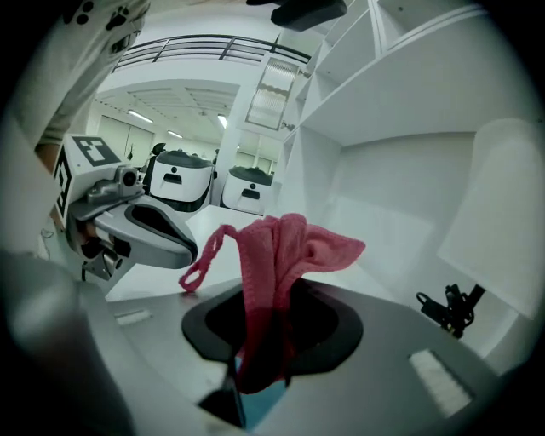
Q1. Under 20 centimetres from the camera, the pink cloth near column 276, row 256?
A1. yes

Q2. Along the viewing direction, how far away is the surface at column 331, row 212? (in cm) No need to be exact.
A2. approx. 57 centimetres

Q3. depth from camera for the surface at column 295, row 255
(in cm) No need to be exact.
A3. approx. 10 centimetres

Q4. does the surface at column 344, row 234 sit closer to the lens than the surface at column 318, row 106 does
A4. no

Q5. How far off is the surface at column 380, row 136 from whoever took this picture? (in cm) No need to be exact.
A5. approx. 31 centimetres

